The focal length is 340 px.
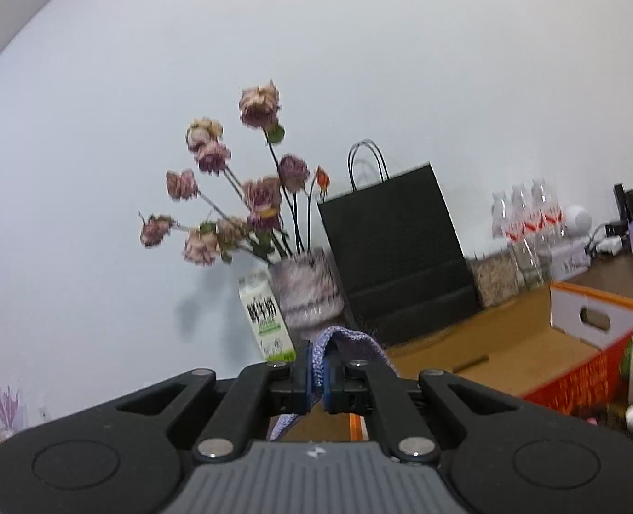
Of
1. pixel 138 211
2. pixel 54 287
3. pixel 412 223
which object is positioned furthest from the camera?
pixel 54 287

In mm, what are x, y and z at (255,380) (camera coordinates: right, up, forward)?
(-17, -35, 92)

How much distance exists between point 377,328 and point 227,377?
453 mm

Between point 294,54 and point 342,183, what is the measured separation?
38.2cm

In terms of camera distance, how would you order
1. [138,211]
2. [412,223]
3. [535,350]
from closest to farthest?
[535,350] → [412,223] → [138,211]

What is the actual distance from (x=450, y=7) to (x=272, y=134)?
27.20 inches

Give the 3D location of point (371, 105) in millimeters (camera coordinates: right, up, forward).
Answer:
(134, 376, 785)

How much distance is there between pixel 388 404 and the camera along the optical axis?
0.254ft

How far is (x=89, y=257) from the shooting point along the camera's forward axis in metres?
0.932

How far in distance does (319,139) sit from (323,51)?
256mm

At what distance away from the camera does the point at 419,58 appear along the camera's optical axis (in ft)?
2.484

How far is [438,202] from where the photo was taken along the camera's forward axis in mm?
664

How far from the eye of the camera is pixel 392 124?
30.77 inches

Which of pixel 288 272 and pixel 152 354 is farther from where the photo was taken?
pixel 152 354

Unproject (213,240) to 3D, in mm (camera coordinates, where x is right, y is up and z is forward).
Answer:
(-201, 33, 650)

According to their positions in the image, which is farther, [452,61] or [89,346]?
[89,346]

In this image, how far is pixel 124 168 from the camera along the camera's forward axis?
0.892 m

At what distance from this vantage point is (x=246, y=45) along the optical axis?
81.7 centimetres

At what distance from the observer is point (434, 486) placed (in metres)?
0.046

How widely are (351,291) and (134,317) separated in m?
0.663

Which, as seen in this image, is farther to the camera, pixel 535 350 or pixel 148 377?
pixel 148 377

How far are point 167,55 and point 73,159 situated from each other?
1.549ft

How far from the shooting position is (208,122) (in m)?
0.613
